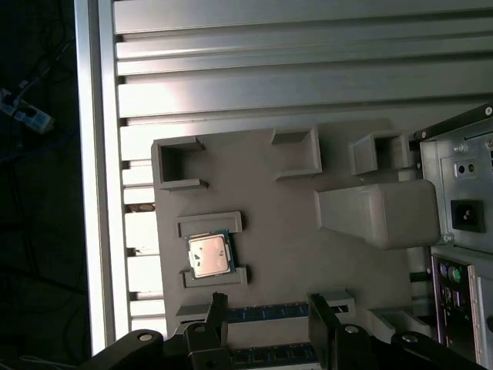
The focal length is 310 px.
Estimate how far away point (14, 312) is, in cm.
110.4
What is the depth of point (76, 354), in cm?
110.9
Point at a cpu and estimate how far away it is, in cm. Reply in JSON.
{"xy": [209, 255], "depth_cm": 25.6}
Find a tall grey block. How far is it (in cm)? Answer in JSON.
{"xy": [377, 212], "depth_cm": 13.2}
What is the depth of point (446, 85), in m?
0.279
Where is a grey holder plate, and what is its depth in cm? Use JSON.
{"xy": [277, 232], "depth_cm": 27.0}
